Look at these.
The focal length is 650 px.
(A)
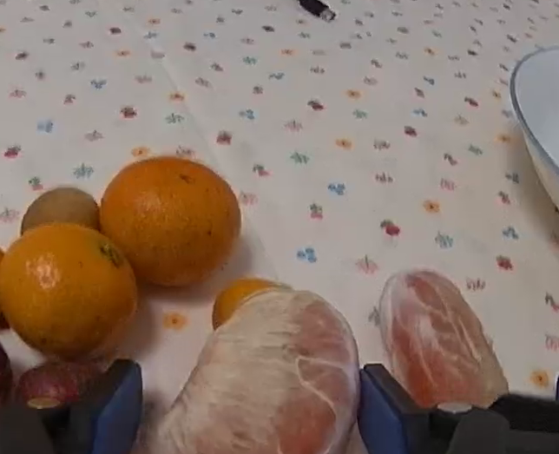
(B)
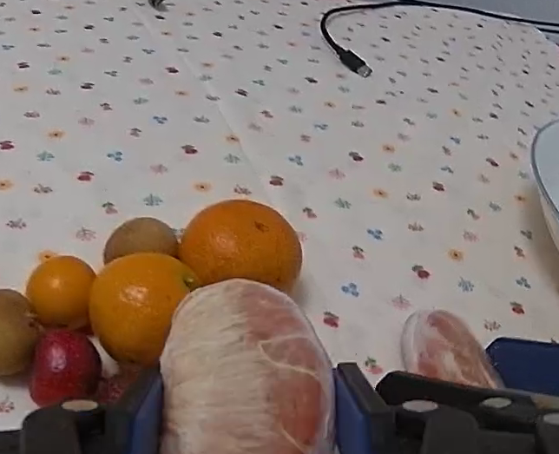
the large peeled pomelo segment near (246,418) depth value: 13cm
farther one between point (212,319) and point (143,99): Point (143,99)
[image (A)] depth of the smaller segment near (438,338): 17cm
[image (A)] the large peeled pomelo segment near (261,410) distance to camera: 13cm
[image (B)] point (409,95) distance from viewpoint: 41cm
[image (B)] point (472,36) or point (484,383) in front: Point (484,383)
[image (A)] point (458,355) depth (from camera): 17cm
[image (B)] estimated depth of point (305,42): 45cm
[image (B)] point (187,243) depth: 21cm
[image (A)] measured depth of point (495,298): 22cm
